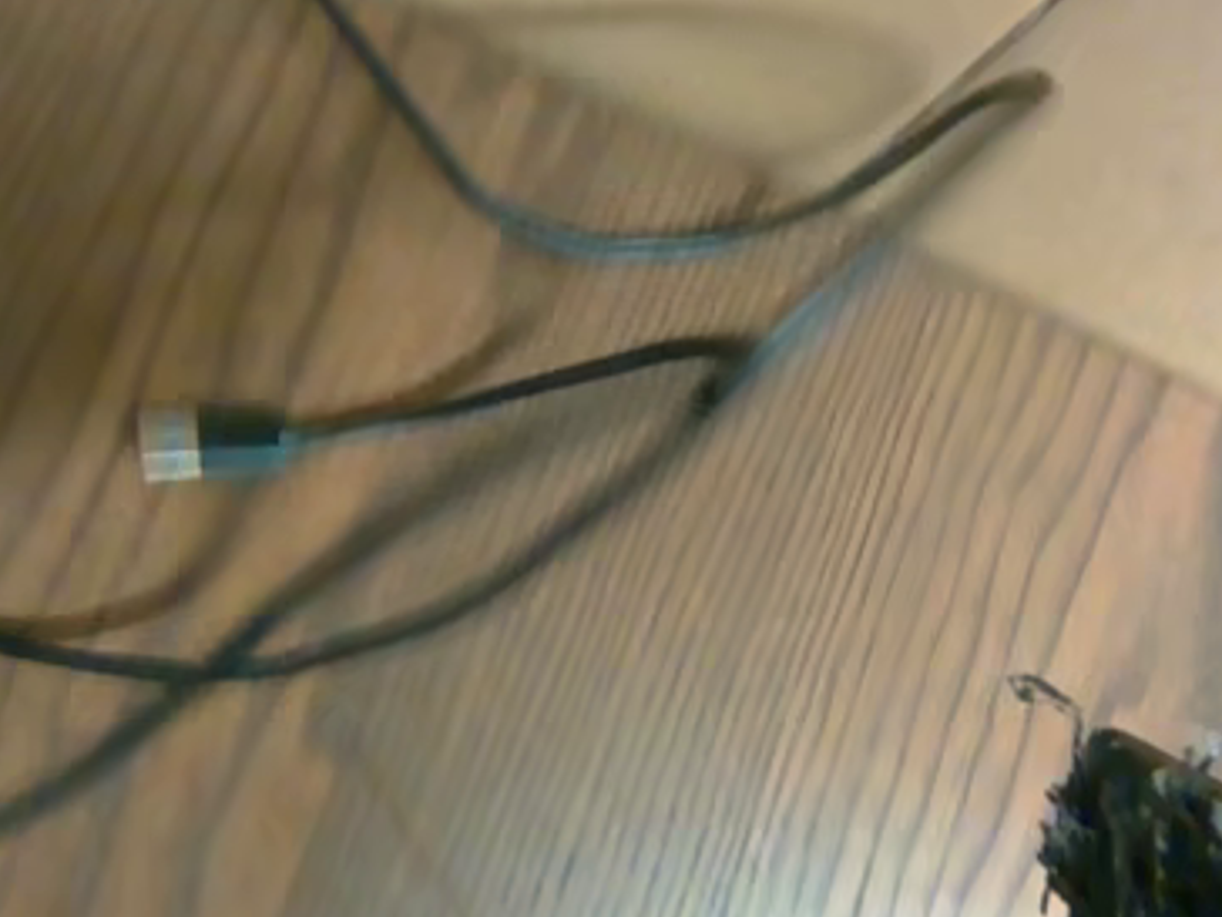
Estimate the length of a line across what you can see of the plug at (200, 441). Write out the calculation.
Real size ≈ 3.7 cm
Edge pixels: (138, 447), (299, 434)
Size in the image = √((299 - 138)² + (447 - 434)²) = 162 px
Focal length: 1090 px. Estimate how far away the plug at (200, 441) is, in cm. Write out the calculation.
Depth = focal length · real size / size in the image = 1090 · 3.7 / 162 = 24.9 cm
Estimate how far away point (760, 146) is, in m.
0.279
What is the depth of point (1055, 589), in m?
0.281
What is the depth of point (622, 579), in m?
0.265
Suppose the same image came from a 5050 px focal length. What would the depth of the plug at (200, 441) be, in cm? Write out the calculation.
Depth = focal length · real size / size in the image = 5050 · 3.7 / 162 = 115.3 cm
